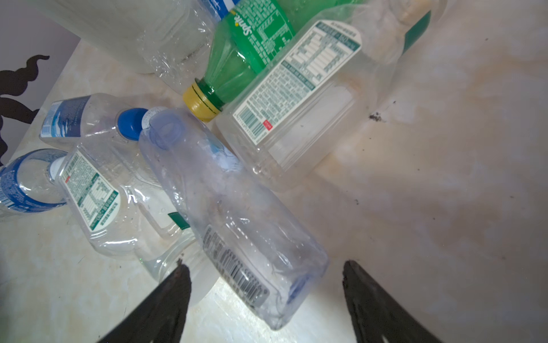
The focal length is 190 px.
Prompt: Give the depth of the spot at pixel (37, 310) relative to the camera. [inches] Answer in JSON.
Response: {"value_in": 9.0}

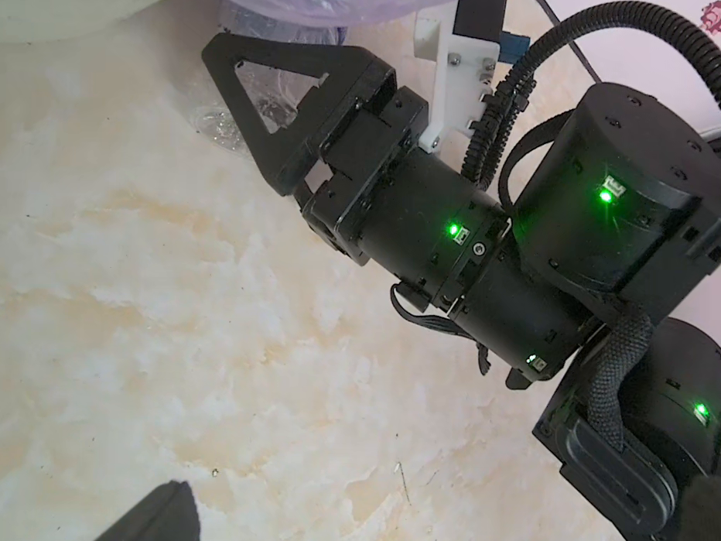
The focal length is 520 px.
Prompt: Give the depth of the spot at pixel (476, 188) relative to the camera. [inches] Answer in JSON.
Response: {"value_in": 9.1}

